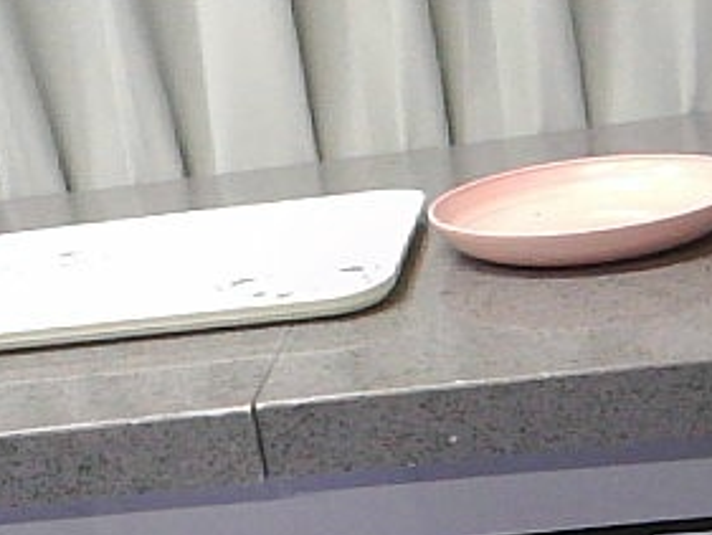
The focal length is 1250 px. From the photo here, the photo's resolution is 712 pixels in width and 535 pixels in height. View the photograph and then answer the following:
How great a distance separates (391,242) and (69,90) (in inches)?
21.04

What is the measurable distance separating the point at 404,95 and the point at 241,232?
1.061 ft

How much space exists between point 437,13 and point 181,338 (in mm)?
569

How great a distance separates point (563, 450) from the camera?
0.580m

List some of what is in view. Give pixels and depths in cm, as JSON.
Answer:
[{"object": "tray", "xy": [117, 272], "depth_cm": 86.3}]

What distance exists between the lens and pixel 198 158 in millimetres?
1238

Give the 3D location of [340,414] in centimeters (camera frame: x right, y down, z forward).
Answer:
(-0.7, 6.9, 58.3)

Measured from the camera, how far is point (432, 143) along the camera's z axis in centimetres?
119.5

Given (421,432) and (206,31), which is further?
(206,31)

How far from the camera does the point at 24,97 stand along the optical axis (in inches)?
48.29

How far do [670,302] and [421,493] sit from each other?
16.1 centimetres

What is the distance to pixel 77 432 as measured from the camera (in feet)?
1.965

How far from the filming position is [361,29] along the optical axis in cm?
118.6

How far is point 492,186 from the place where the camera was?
2.813 feet

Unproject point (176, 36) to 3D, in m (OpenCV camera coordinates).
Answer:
(-0.169, -0.216, 1.208)

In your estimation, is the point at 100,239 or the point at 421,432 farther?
the point at 100,239

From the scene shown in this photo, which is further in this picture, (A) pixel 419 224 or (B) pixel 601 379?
(A) pixel 419 224

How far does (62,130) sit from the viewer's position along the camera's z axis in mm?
1254
